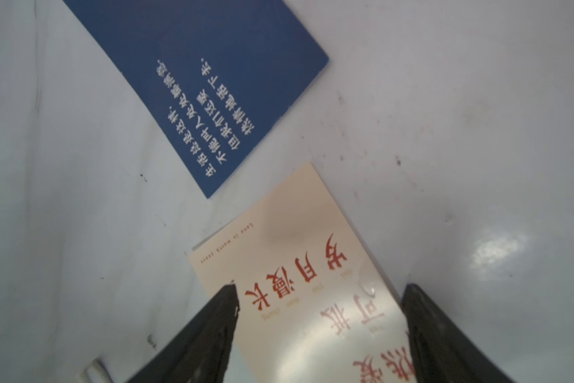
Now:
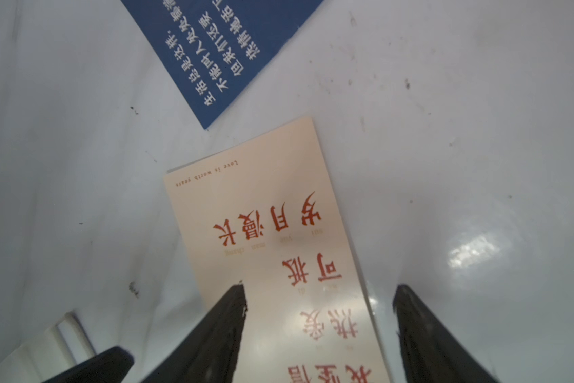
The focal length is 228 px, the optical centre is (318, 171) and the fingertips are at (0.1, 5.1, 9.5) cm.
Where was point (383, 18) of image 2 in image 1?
[370, 98]
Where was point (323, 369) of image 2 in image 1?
out of view
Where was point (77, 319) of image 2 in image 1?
[103, 366]
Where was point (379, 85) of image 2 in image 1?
[370, 161]
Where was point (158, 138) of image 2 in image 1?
[166, 204]
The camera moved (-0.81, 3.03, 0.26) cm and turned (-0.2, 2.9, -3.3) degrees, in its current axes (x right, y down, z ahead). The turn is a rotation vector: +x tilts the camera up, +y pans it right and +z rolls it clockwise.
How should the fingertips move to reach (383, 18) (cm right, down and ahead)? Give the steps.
In image 1: (370, 98)
Lens distortion: small
With the camera's turn undone = (370, 98) rotated by (0.2, -2.9, 3.3) degrees = (362, 101)
Parallax in y = 101 - 18 = 83 px
Pixels from centre = 101 - 171 = -70 px
Depth = (focal length * move down - pixels from centre * move ahead) / parallax = (228 * 3.03 - (-70) * 0.26) / 83 = (690.84 - (-18.2)) / 83 = 709.04 / 83 = 8.5 cm
Right of the camera ~ 2.5 cm
Down from the camera ~ -5.3 cm
From the fingertips = (right, down, depth) - fingertips = (2.5, -5.3, 8.5) - (0.1, 5.1, 9.5) = (2.4, -10.4, -1.0) cm
Between the fingers? no
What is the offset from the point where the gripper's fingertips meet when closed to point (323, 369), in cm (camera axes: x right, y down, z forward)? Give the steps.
In image 1: out of view, so can't triangulate
Estimated depth ~ 11.6 cm
Right of the camera ~ 0.3 cm
Down from the camera ~ 9.4 cm
From the fingertips = (right, down, depth) - fingertips = (0.3, 9.4, 11.6) - (0.1, 5.1, 9.5) = (0.2, 4.3, 2.1) cm
Between the fingers? no
